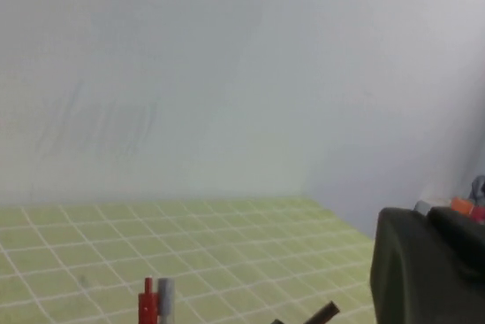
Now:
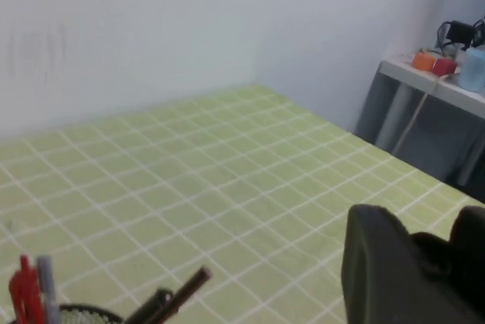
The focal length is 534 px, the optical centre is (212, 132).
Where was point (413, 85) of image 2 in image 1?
hidden
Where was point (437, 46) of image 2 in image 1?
[471, 197]
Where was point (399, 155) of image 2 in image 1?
hidden
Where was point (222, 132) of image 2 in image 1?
[275, 232]
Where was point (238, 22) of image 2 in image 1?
[297, 133]
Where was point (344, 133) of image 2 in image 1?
hidden
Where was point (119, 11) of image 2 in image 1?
[200, 103]
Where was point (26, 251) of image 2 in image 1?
[98, 306]
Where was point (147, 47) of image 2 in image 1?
[216, 141]
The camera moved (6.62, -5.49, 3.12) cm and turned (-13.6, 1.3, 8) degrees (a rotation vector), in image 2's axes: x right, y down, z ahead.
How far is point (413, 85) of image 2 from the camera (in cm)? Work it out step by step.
Same point in image 1: hidden, so can't triangulate
Estimated depth ≈ 126.5 cm
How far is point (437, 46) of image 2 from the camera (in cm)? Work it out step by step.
Same point in image 1: (471, 197)
Lens distortion: small
With the camera's turn undone = (471, 197) rotated by (13.6, -1.3, -8) degrees = (456, 34)
Parallax in x = 456 - 437 = 19 px
Pixels from centre = 456 - 212 = 244 px
Depth = (focal length * move right - pixels from centre * move ahead) / parallax = (534 * 6.62 - 244 * 3.12) / 19 = (3535.08 - 761.28) / 19 = 2773.8 / 19 = 146.0 cm
